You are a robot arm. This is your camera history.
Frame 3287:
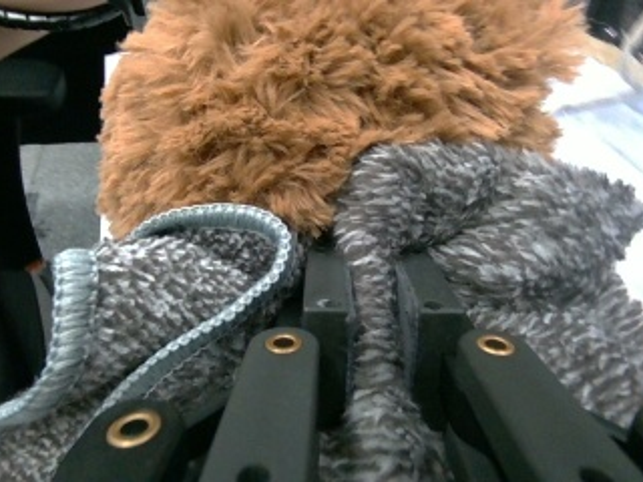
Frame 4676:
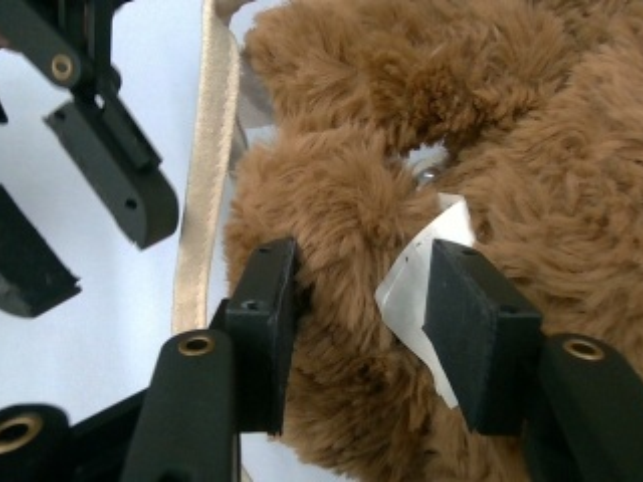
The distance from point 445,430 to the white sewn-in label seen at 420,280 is 0.034 m.
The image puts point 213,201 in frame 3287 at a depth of 0.107 m.
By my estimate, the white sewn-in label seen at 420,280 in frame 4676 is 0.101 m from the camera.
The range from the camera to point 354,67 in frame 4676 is 0.116 m.
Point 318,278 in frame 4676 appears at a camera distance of 0.100 m.
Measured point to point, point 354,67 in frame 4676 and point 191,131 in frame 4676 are 0.272 m apart.
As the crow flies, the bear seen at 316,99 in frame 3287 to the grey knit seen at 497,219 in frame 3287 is 0.052 m.
